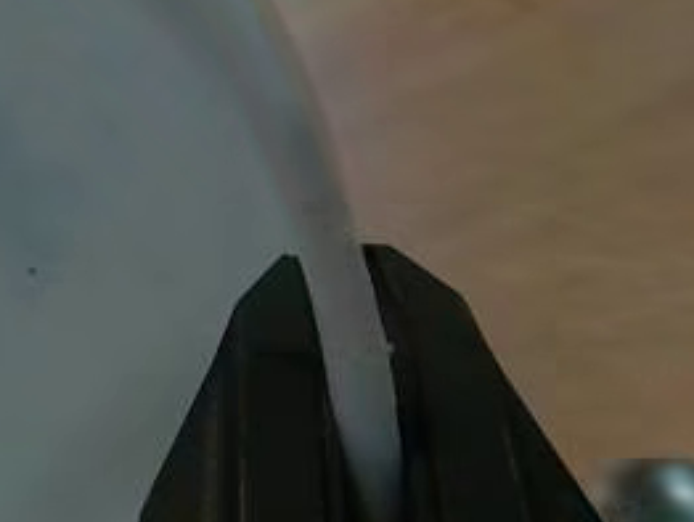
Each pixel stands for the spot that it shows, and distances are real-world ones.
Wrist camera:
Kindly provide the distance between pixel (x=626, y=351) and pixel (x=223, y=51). 151 mm
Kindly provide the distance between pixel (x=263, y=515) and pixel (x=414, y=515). 10 mm
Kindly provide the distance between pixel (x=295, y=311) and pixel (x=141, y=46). 35 mm
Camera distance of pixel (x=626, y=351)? 204 mm
